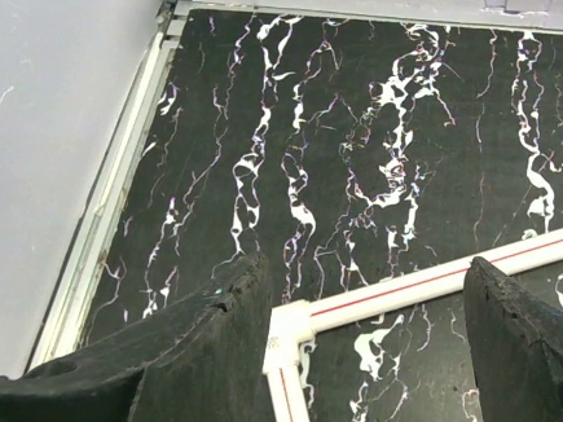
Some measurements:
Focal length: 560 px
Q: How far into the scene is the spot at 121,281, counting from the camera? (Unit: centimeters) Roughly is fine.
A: 54 centimeters
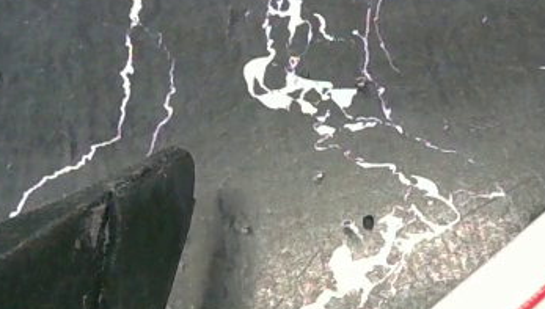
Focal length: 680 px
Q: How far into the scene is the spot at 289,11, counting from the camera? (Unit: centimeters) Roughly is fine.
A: 19 centimeters
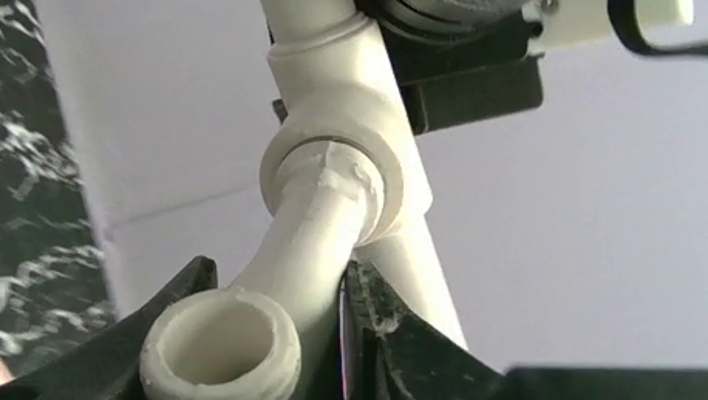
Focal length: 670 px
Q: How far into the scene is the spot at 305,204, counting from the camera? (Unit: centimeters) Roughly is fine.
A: 14 centimeters
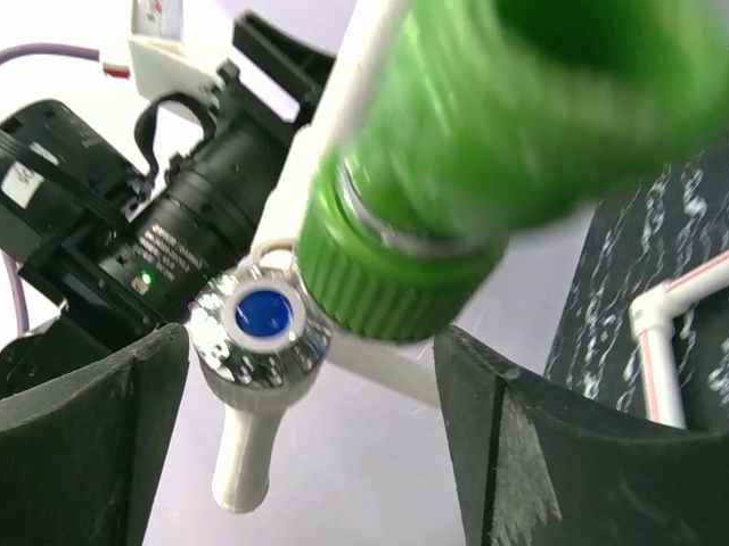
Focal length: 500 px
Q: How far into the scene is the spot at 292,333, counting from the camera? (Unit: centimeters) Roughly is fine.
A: 13 centimeters
